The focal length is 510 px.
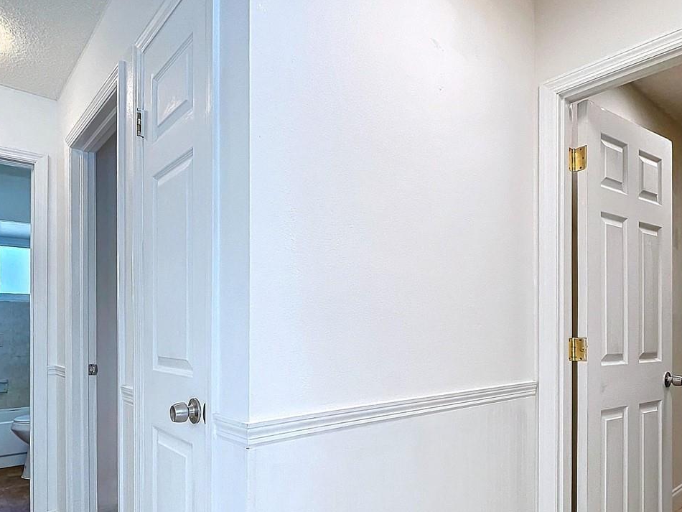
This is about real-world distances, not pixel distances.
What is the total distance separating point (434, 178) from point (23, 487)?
3.59 metres

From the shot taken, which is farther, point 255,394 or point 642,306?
point 642,306

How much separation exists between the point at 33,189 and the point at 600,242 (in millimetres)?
2816

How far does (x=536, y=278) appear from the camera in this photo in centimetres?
205

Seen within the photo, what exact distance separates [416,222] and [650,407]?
157cm

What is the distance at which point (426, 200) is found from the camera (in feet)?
5.32

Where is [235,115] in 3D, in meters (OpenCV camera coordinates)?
(-0.25, -0.32, 1.23)

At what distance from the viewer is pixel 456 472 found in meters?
1.58

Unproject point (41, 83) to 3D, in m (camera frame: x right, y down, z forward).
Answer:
(-1.59, -0.89, 2.71)

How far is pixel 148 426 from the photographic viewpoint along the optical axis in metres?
1.54

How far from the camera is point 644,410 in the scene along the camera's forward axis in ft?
7.42

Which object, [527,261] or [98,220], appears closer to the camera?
[527,261]

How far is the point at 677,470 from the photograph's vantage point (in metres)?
3.28

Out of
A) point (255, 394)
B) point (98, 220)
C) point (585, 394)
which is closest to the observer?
point (255, 394)

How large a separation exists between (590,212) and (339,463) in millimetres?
1453

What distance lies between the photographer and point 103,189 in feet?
9.91

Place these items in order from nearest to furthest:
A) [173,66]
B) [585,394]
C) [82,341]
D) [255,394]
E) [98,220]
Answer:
[255,394] → [173,66] → [585,394] → [82,341] → [98,220]

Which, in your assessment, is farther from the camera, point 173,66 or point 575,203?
point 575,203

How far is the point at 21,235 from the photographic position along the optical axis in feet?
15.6

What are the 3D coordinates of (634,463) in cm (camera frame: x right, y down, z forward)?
(125, 90, 217)

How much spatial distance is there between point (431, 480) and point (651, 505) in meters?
1.39

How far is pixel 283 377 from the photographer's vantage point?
1.17 meters

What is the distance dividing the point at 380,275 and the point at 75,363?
1831mm
